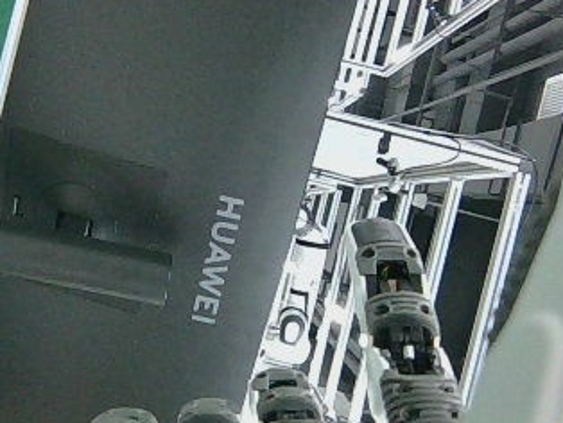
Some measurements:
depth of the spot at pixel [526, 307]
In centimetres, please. It's about 8.3 cm away.
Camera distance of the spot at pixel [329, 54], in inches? I'd say 22.1 in.
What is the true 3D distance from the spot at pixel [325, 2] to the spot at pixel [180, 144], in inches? Best guess: 5.5 in.
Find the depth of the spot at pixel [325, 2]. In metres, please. Roughly 0.549 m from the viewpoint.
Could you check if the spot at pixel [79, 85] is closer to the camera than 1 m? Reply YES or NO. YES
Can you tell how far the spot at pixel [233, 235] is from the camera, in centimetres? Looks like 61.2 cm.
